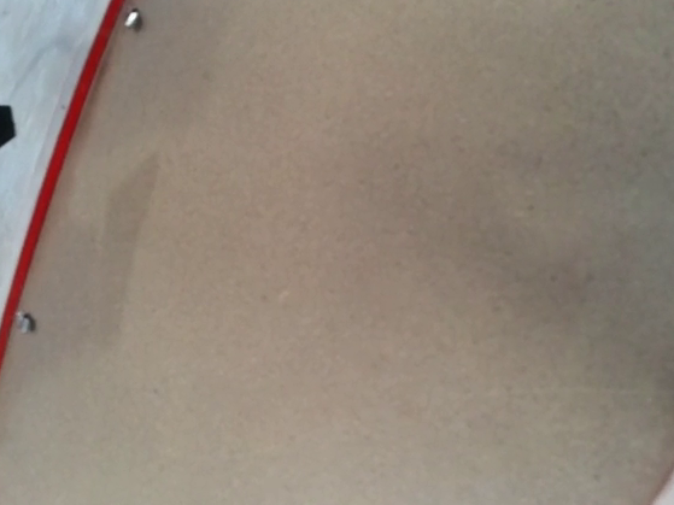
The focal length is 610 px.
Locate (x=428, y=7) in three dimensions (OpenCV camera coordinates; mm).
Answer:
(28, -73, 176)

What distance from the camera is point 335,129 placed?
7.55 inches

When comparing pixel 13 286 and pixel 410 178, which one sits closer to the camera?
pixel 410 178

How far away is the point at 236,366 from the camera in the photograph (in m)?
0.205

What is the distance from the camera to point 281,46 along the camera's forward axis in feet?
0.698

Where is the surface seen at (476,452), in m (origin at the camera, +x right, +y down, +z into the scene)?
(0.035, 0.050, 0.150)

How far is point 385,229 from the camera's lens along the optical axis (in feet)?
0.582

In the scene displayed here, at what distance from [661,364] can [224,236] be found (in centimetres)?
14.7

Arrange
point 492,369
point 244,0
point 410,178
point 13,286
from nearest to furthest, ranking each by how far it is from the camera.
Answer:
point 492,369
point 410,178
point 244,0
point 13,286

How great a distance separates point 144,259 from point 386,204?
0.389 ft

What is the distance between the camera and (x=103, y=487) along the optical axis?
24.9cm

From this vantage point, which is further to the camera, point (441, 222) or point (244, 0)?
point (244, 0)

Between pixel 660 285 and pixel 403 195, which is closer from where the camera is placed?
pixel 660 285

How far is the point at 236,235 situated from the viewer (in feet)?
0.699

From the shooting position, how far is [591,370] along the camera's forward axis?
13.6 cm

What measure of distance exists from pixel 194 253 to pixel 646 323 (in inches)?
6.20

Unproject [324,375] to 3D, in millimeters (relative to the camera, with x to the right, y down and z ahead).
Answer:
(-4, 37, 182)

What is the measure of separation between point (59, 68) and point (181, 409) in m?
0.257

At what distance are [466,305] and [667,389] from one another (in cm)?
5.4

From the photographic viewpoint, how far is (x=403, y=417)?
16.4 cm

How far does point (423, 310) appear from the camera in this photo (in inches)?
6.55

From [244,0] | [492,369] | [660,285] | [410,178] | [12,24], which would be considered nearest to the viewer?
[660,285]
